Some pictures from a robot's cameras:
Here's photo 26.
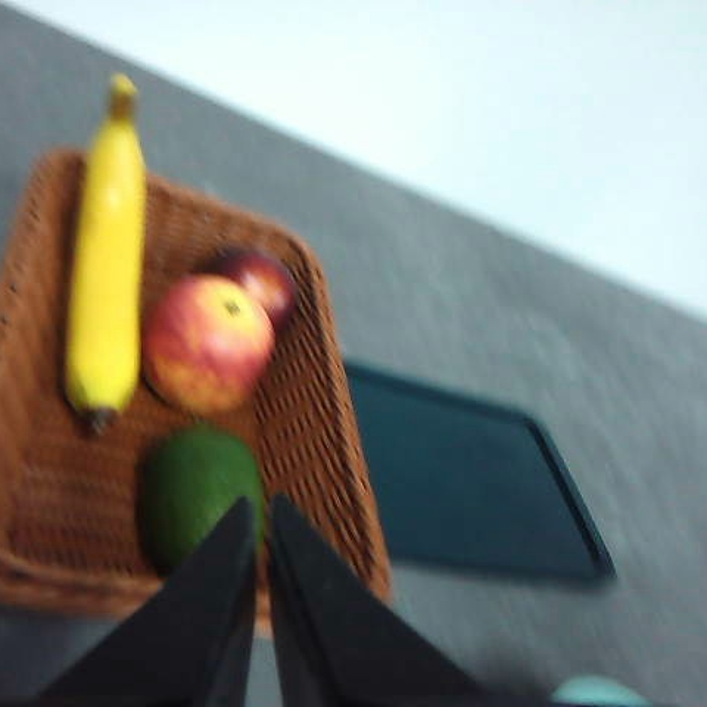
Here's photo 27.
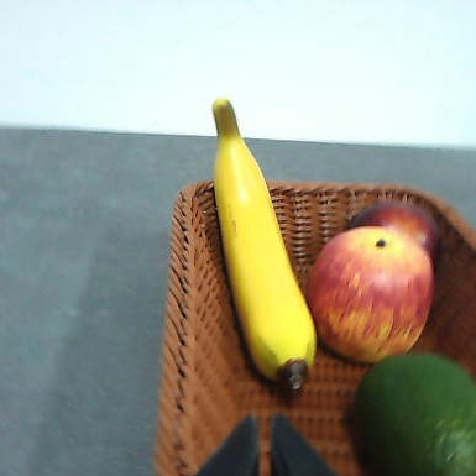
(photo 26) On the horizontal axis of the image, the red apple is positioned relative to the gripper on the left.
